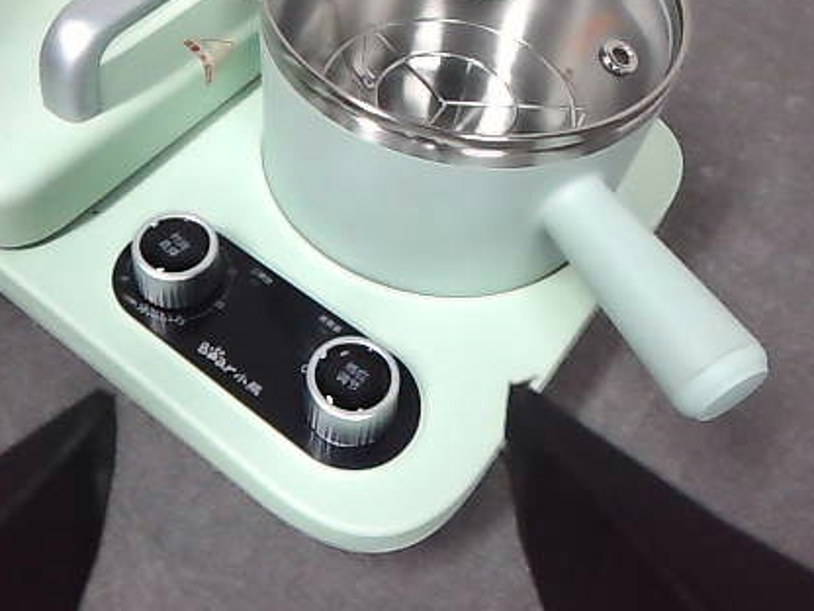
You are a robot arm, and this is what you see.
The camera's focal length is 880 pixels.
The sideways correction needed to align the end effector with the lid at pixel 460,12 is 5 cm right.
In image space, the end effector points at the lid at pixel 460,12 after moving up.
